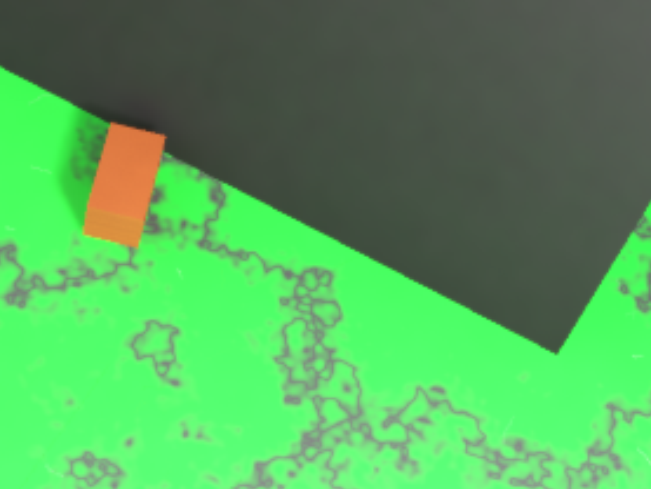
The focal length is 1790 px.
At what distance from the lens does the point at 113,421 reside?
0.71 meters

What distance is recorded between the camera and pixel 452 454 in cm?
73.4

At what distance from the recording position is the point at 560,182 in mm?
686

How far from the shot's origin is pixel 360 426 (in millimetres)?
732

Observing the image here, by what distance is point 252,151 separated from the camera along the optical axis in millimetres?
757
